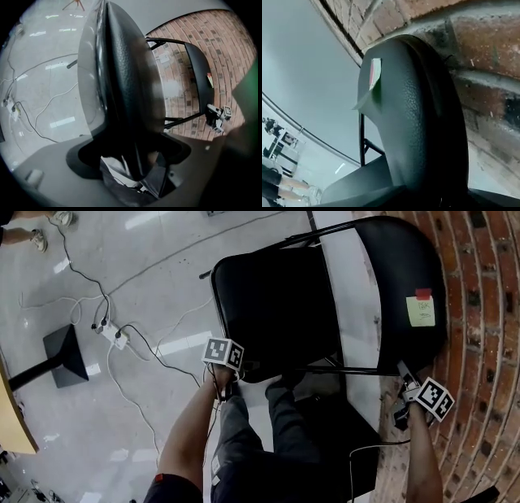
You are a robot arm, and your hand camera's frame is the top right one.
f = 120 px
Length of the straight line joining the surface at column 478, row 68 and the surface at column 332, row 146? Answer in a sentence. The segment joining the surface at column 478, row 68 and the surface at column 332, row 146 has a length of 0.926m.
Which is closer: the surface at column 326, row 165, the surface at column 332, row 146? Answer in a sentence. Of the two, the surface at column 326, row 165 and the surface at column 332, row 146, the one nearest the camera is the surface at column 332, row 146.
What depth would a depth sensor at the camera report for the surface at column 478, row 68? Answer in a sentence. Measured from the camera, the surface at column 478, row 68 is 0.092m away.
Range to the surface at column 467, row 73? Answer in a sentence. Looking through the camera, the surface at column 467, row 73 is about 0.110m away.
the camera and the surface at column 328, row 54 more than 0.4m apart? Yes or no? Yes
